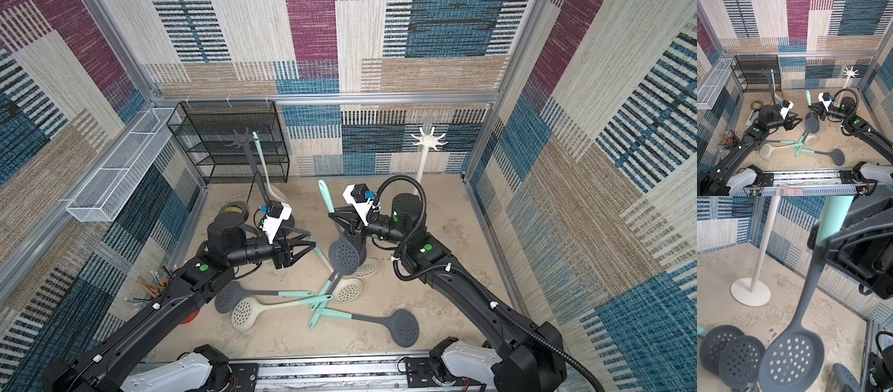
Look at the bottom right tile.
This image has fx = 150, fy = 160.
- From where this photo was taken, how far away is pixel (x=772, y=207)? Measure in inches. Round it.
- Roughly 15 inches
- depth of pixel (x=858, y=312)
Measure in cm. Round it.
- Roughly 74 centimetres
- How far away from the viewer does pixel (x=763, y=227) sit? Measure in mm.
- Roughly 834 millimetres
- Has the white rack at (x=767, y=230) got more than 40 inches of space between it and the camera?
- No
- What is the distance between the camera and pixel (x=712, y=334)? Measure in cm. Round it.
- Roughly 35 centimetres
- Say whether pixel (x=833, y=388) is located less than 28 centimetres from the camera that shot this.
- No
